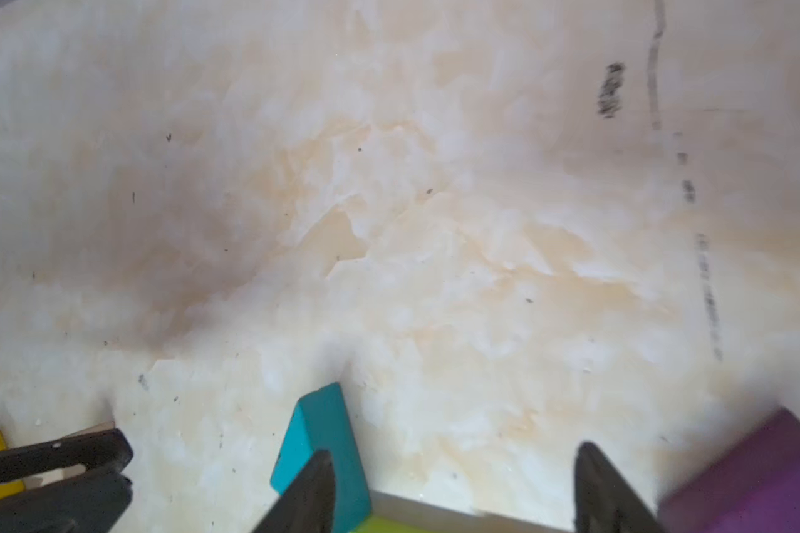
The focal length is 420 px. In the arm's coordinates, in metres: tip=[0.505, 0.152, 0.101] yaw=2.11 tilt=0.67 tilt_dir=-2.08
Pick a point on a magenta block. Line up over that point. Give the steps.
Magenta block: pixel (745, 520)
Where the gripper would land: (524, 391)
Gap right in the picture ≈ 0.069 m
Gap up in the picture ≈ -0.023 m
Picture right, in the arm's axes = (cos(yaw), sin(yaw)) = (cos(2.11), sin(2.11)) = (-0.513, 0.858)
Picture up, in the arm's axes = (-sin(yaw), cos(yaw)) = (-0.858, -0.513)
Move = gap right × picture right + gap up × picture up = 0.069 × (-0.513, 0.858) + (-0.023) × (-0.858, -0.513) = (-0.016, 0.071) m
New position = tip + move = (0.505, 0.152) + (-0.016, 0.071) = (0.489, 0.223) m
Length of the move = √((-0.016)² + 0.071²) = 0.073 m
Lined up already (within 0.02 m)? 0.073 ≥ 0.02, so no
